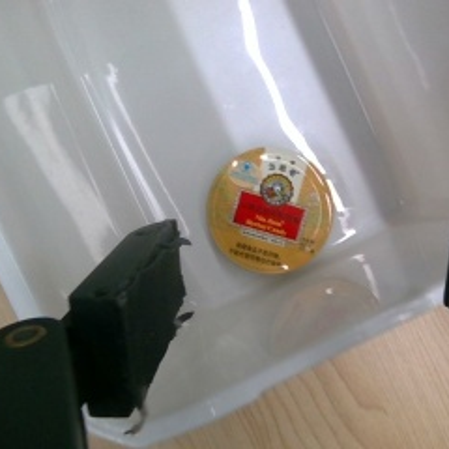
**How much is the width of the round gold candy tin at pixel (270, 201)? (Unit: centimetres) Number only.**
6.7

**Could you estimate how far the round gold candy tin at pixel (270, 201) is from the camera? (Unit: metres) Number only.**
0.220

